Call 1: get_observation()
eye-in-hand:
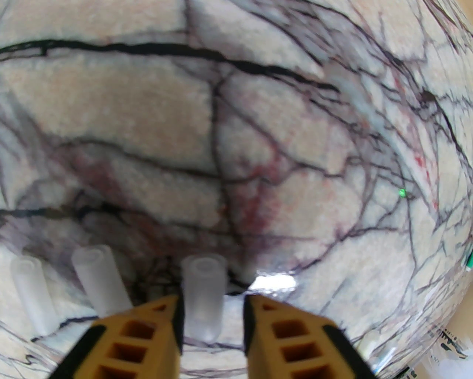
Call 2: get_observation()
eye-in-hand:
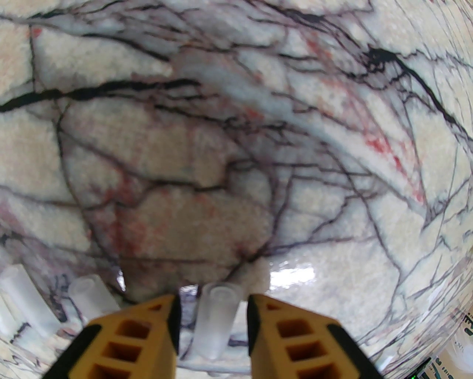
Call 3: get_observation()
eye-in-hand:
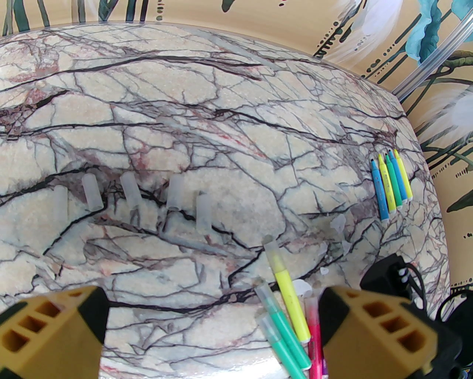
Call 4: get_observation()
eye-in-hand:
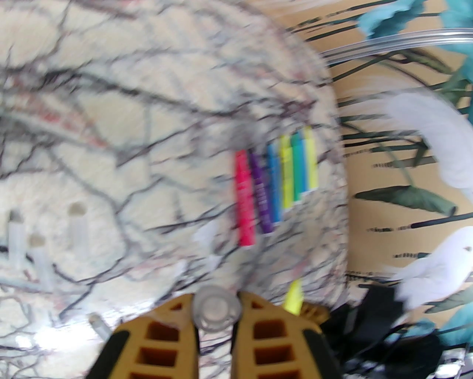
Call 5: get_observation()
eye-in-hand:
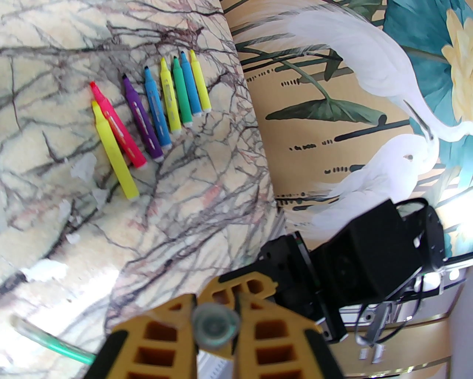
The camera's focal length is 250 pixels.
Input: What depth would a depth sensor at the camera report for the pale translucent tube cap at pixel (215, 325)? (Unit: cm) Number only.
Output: 6.5
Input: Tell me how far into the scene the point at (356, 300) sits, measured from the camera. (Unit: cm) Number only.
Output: 10.2
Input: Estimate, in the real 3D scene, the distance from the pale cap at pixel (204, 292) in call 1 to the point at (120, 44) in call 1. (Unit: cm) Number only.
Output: 8.8
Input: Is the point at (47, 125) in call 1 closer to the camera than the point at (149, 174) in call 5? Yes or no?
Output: yes
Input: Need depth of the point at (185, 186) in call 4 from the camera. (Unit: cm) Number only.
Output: 25.5
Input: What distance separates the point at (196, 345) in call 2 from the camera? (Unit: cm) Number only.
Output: 9.6
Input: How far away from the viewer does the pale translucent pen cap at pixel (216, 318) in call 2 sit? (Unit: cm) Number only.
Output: 8.8
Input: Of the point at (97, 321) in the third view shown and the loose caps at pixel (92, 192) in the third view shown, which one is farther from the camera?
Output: loose caps at pixel (92, 192) in the third view shown
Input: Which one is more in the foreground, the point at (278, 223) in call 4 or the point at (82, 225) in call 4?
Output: point at (82, 225) in call 4
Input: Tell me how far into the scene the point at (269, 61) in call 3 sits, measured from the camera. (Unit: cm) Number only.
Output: 41.0
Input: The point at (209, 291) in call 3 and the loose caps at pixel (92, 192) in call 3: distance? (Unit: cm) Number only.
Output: 15.3
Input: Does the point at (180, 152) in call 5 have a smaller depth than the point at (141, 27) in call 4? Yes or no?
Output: no
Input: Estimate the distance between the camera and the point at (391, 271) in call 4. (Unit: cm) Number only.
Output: 56.0
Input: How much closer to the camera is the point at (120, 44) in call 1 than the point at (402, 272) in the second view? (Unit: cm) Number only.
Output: 4.6
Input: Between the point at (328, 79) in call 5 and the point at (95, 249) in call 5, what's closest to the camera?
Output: point at (95, 249) in call 5
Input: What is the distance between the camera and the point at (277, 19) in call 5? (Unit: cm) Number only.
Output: 56.4
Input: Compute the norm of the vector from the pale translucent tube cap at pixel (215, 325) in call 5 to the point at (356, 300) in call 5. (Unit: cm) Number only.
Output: 8.6
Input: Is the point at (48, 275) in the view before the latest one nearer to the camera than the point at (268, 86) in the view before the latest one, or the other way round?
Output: point at (48, 275) in the view before the latest one
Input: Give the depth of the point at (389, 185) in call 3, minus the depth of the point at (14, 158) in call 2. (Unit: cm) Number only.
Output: 30.0
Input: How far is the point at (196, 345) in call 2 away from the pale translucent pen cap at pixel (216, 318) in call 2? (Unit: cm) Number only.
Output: 2.5
